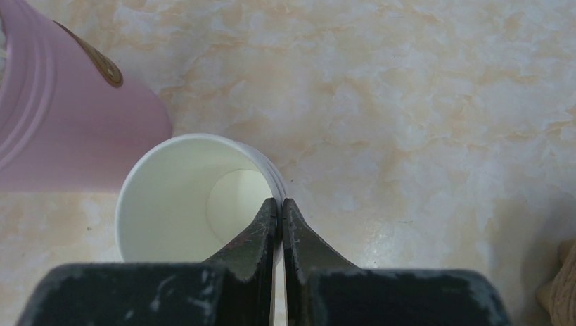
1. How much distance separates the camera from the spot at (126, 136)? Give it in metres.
0.211
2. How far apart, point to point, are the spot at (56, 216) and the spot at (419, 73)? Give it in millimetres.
356
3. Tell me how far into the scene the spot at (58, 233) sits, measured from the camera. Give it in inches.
10.8
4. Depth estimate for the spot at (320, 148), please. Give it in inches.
10.7
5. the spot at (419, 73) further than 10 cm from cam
Yes.
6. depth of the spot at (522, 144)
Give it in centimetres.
26.7
